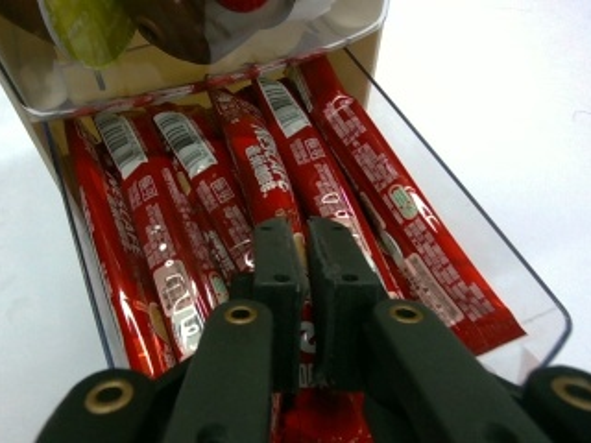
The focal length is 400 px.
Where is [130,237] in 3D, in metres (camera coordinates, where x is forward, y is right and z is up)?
(0.135, -0.057, -0.005)

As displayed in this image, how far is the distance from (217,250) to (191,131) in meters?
0.052

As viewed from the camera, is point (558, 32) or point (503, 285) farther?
point (558, 32)

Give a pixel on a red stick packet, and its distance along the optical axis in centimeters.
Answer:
[266, 174], 14.0 centimeters

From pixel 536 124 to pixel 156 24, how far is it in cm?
26.1

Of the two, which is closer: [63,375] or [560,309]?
[63,375]

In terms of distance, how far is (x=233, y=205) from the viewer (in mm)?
144

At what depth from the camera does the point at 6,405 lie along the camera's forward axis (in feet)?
0.505

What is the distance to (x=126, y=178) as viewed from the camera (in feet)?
0.488

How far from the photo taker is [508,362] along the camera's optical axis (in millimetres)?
174

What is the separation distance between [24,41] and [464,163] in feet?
0.756

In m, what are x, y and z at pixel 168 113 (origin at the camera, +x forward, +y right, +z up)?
(0.165, -0.053, 0.045)

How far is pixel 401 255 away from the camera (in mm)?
142

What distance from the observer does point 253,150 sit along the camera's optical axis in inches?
5.82

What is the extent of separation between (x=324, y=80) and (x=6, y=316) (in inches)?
7.16

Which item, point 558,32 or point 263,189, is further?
point 558,32

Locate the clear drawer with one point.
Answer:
[466, 209]

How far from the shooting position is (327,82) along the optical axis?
170 mm

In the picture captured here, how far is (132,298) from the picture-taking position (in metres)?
0.116
